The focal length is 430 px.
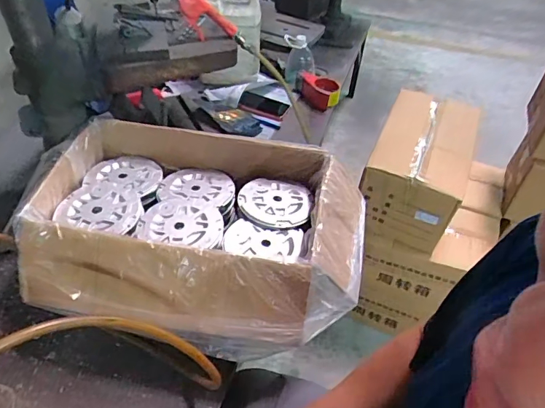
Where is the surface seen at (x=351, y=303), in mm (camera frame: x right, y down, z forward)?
(120, 150, 656)

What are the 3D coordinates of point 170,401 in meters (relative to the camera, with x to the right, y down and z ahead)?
(-0.159, 0.309, 0.678)

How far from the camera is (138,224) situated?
70.6cm

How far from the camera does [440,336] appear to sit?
15.46 inches

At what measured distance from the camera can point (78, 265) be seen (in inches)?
24.94

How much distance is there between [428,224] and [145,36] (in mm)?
799

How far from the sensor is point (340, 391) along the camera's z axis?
0.543m

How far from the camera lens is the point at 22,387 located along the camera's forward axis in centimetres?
67.4

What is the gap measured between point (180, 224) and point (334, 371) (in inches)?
37.60

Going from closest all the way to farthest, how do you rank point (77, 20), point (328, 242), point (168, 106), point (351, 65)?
point (328, 242) → point (77, 20) → point (168, 106) → point (351, 65)

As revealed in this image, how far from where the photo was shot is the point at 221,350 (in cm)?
62.6

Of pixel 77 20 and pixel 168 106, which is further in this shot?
pixel 168 106

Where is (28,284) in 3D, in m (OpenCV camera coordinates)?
(-0.363, 0.120, 0.647)

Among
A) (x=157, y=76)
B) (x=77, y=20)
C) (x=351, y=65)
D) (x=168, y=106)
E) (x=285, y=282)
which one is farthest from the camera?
(x=351, y=65)

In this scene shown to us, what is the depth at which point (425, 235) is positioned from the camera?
114.2cm

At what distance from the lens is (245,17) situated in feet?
3.729

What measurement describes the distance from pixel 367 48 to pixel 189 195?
6.432ft

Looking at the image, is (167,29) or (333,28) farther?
(333,28)

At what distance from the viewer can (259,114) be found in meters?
1.174

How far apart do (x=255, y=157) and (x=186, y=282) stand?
28.4 centimetres

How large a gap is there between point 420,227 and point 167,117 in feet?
2.298

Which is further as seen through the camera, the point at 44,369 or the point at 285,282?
the point at 44,369

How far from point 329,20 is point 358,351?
1323 mm
